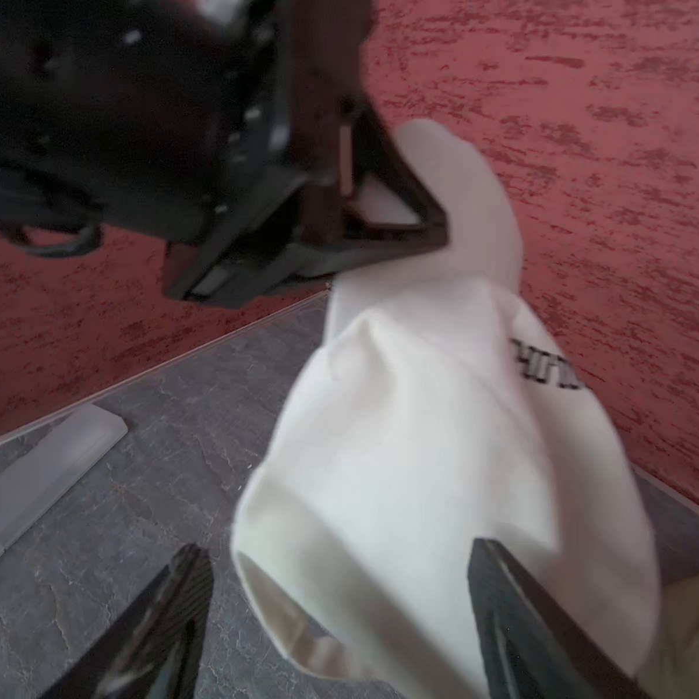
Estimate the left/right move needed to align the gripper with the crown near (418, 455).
2.4 cm right

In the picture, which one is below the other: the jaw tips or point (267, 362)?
the jaw tips

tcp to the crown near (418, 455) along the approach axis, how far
around 2.9 cm

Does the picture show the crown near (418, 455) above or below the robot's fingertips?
above

